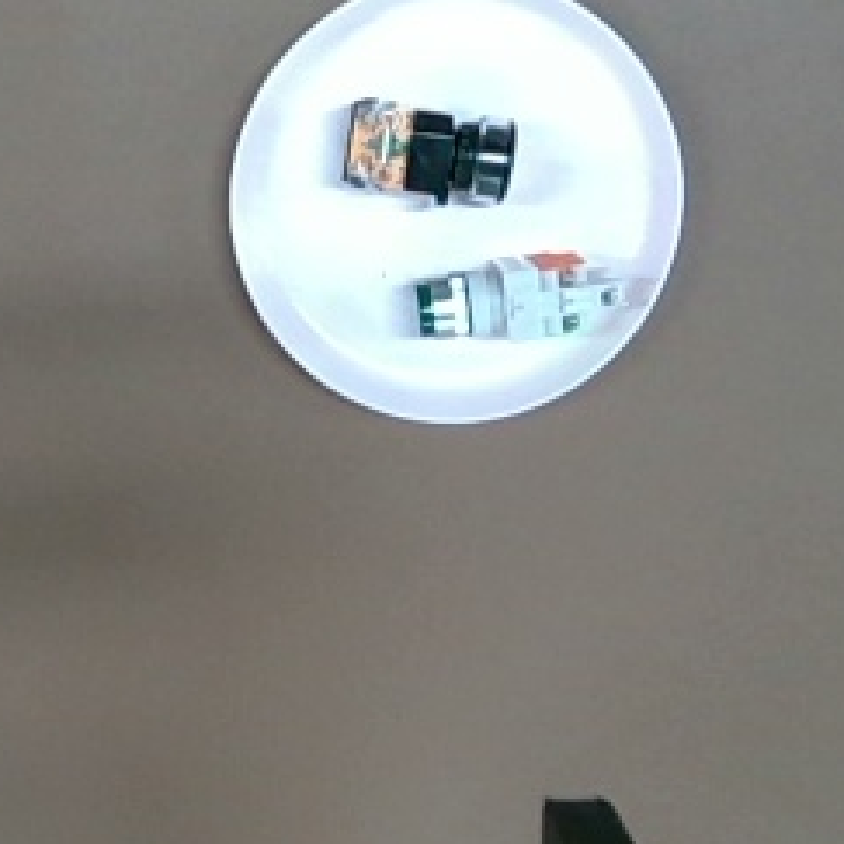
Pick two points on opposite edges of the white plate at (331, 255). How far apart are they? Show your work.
True span ≈ 18.5 cm
Edges: (296, 358), (617, 36)
Span in pixels = √((617 − 296)² + (358 − 36)²) = 455 px
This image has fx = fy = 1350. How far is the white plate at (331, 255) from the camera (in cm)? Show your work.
Depth = focal length × true span ÷ span in pixels = 1350 × 18.5 ÷ 455 = 54.9 cm
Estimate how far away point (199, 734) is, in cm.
61.7
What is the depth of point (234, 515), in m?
0.596
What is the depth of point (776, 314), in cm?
56.7
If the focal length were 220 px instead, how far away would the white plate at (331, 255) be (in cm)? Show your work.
Depth = focal length × true span ÷ span in pixels = 220 × 18.5 ÷ 455 = 8.9 cm
